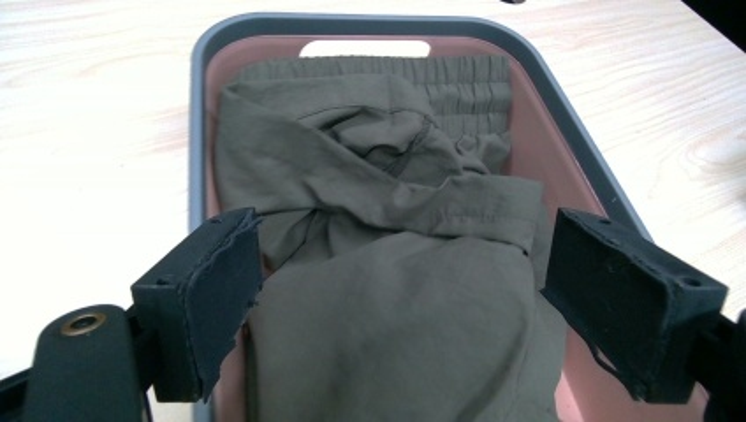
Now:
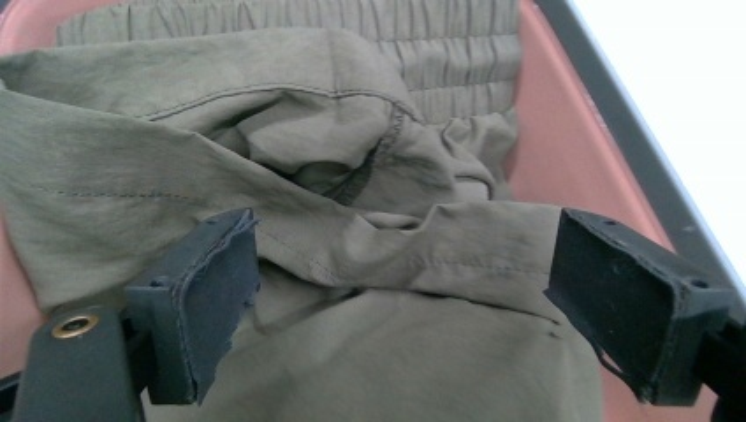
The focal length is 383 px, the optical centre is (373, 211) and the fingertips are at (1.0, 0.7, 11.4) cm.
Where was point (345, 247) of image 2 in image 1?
[392, 202]
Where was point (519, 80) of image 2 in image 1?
[511, 113]
